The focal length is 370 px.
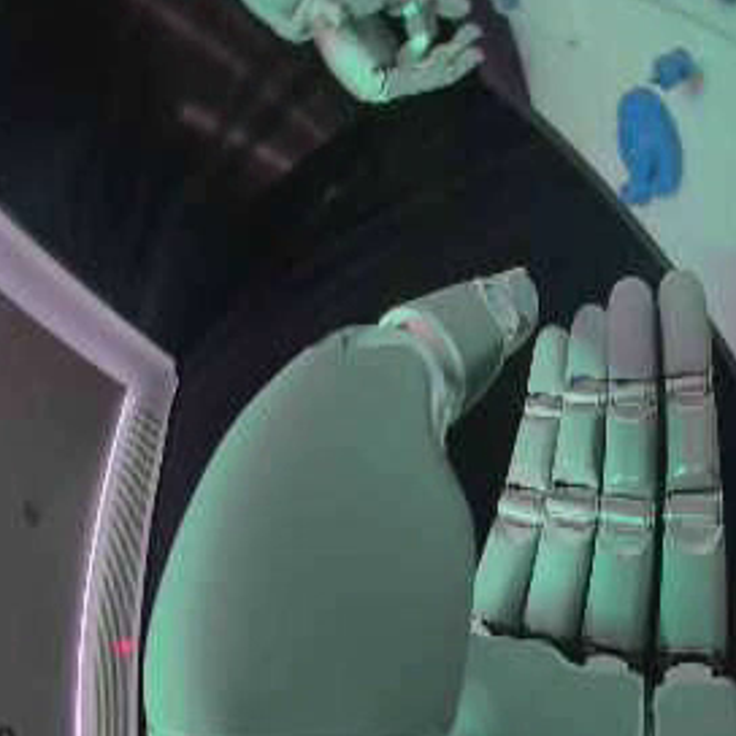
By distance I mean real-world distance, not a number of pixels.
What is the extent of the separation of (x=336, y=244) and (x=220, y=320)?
742 millimetres

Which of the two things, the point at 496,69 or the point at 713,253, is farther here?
the point at 496,69

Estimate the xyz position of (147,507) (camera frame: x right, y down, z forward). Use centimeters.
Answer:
(-99.9, 45.5, 144.7)

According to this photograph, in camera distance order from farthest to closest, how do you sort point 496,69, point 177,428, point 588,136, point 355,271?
1. point 177,428
2. point 355,271
3. point 496,69
4. point 588,136

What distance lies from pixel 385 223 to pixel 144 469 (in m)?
1.350

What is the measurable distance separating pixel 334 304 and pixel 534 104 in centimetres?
85.5

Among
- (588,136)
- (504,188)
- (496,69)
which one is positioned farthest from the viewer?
(504,188)

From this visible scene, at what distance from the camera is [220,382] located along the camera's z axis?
4.751 ft

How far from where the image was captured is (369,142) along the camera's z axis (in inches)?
55.06

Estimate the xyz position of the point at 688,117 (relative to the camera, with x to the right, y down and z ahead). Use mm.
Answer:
(158, -114, 126)

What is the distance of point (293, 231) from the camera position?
1.575 m

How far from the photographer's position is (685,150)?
0.140 m

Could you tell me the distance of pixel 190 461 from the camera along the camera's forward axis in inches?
54.26

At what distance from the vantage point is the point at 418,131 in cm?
125.5

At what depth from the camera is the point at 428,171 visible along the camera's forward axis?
114.2 cm

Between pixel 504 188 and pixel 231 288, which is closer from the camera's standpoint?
pixel 504 188

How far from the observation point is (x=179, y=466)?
1.425 meters

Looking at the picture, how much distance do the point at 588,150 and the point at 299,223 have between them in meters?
1.442

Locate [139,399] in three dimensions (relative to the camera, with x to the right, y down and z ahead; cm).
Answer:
(-113.5, 9.3, 164.9)

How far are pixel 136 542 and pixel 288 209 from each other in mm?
1281

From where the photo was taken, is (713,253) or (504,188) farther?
(504,188)

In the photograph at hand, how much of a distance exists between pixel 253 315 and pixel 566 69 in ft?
4.592

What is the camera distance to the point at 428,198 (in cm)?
107.6
